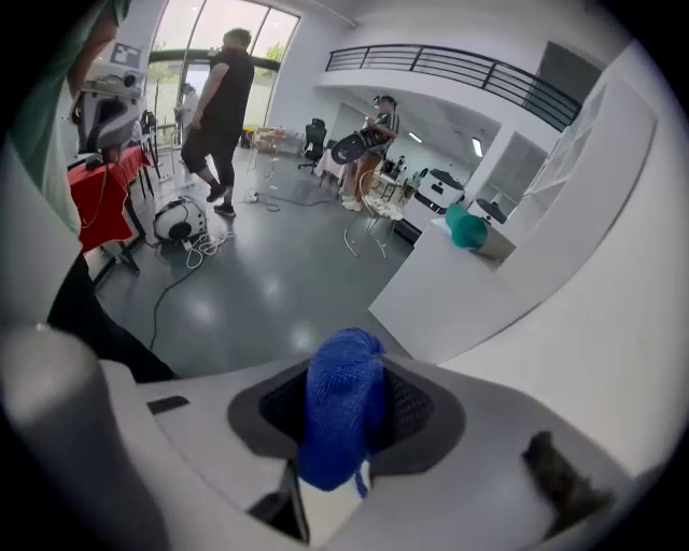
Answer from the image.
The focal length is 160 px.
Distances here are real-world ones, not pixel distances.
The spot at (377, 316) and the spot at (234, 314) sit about 37 inches from each other.
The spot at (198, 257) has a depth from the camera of 38 inches.
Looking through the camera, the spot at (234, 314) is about 33 inches away.
